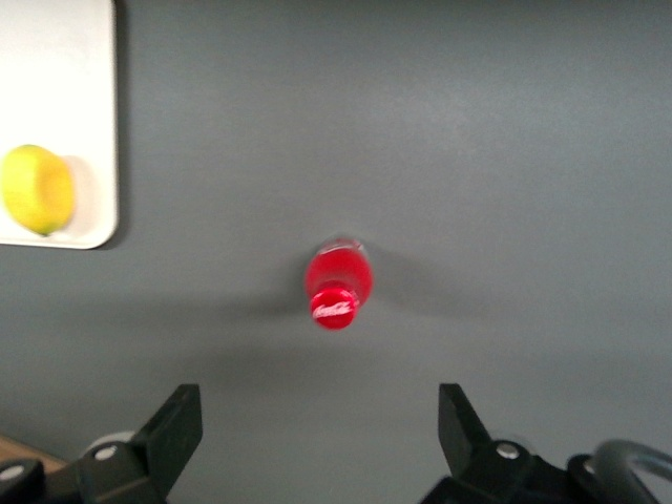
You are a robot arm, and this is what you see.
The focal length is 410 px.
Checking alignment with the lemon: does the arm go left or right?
left
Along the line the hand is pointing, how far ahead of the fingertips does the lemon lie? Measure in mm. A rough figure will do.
220 millimetres
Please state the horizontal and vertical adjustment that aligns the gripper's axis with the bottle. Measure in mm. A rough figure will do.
right: 8 millimetres and up: 20 millimetres
